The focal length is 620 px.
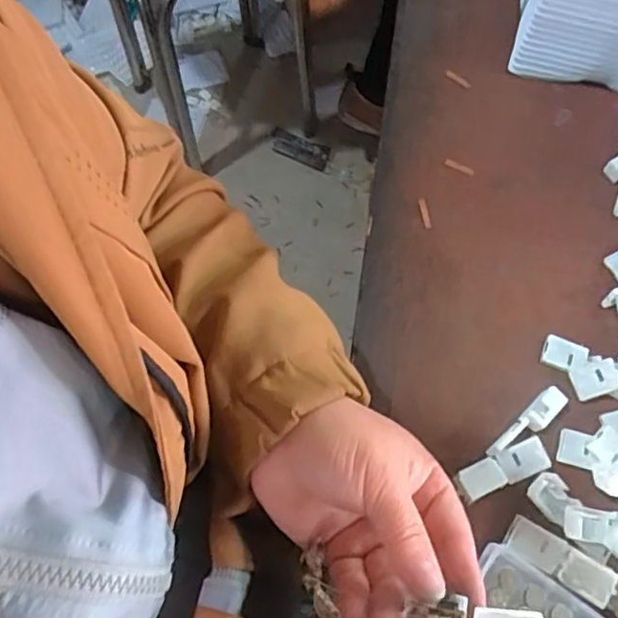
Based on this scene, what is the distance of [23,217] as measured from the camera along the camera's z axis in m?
0.187

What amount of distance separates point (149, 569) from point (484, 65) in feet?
1.371

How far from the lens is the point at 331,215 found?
4.250 ft

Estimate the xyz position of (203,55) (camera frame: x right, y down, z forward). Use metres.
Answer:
(-0.246, -0.591, 1.473)

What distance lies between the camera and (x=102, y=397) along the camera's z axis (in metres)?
0.246

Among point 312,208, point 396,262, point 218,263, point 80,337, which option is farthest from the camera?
point 312,208

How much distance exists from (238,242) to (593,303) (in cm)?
23.3

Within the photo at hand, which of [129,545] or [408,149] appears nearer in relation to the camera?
[129,545]

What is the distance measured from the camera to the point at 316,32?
4.566 ft

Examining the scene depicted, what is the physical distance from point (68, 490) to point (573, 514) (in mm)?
256

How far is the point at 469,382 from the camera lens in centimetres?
37.8

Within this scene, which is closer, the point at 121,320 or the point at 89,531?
the point at 121,320

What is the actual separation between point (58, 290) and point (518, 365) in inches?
11.12

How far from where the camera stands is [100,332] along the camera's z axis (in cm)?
20.4

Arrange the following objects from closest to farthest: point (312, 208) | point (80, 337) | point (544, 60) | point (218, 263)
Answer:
point (80, 337), point (218, 263), point (544, 60), point (312, 208)

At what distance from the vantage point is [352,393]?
0.305m

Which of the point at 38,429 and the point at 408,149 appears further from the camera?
the point at 408,149

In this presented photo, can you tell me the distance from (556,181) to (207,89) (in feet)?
3.796

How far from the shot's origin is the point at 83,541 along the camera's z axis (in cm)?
22.7

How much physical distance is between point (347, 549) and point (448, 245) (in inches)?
8.43

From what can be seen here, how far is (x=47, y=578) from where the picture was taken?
0.219 metres

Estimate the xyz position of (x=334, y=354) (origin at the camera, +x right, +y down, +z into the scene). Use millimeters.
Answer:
(13, 24, 321)

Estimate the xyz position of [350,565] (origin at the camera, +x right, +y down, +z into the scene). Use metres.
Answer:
(0.020, 0.122, 0.289)
